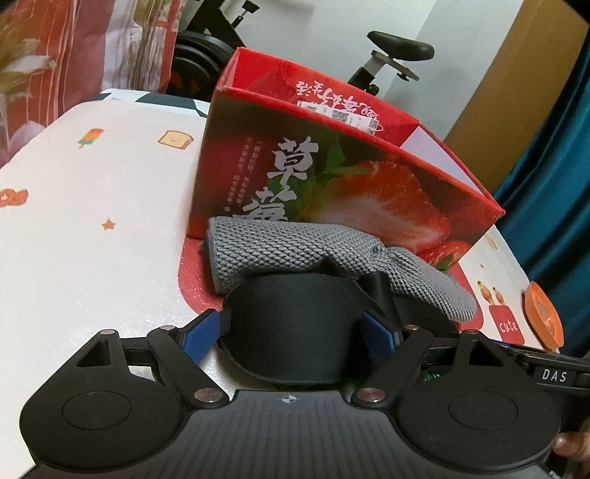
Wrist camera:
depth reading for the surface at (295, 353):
5 in
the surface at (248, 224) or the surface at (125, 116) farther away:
The surface at (125, 116)
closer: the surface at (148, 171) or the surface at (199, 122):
The surface at (148, 171)
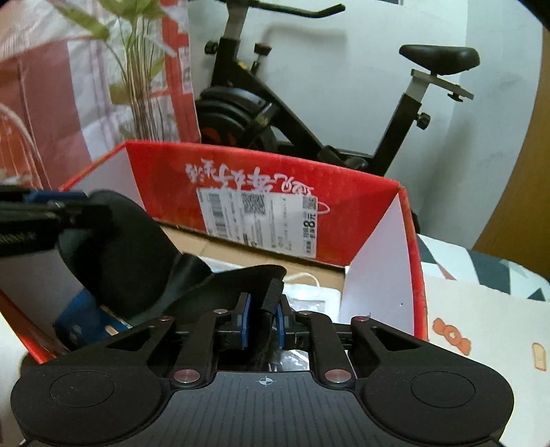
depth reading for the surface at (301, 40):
30 in
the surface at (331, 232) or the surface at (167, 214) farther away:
The surface at (167, 214)
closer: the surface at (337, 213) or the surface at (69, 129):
The surface at (337, 213)
